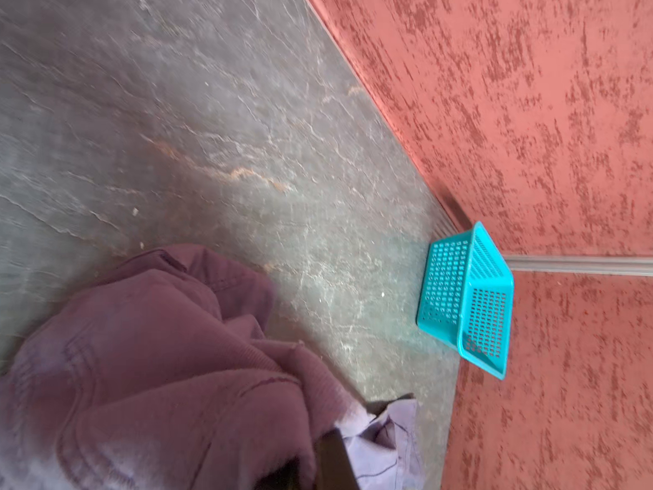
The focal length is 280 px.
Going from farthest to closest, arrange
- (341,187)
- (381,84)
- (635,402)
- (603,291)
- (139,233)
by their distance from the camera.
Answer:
(603,291) → (635,402) → (381,84) → (341,187) → (139,233)

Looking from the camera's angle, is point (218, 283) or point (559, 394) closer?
point (218, 283)

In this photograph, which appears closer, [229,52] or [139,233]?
[139,233]

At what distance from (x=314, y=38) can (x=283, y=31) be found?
6.1cm

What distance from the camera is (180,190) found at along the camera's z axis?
0.895 ft

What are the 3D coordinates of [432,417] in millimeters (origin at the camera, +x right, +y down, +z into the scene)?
(251, 388, 697)

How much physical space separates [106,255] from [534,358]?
0.97 m

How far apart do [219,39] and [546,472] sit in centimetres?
101.5

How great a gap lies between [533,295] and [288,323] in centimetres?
80.6

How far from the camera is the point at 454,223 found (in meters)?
0.79

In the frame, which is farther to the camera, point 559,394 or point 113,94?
point 559,394

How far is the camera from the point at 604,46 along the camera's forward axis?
15.02 inches

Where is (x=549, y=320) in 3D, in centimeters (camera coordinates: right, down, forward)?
(60.0, 19.1, 81.1)

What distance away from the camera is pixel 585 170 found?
1.819 feet

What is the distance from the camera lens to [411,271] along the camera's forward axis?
623mm

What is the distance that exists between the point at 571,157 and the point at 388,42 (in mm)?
382

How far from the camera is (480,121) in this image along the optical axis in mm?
526

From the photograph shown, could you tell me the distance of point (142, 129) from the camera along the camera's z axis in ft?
0.81

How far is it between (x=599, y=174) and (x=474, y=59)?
32.9 cm

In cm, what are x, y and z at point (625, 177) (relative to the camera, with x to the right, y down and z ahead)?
(52.7, -11.2, 54.2)

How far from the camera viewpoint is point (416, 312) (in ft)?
2.11

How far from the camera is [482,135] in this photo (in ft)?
1.81

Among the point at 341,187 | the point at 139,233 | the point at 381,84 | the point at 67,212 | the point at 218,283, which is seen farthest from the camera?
the point at 381,84
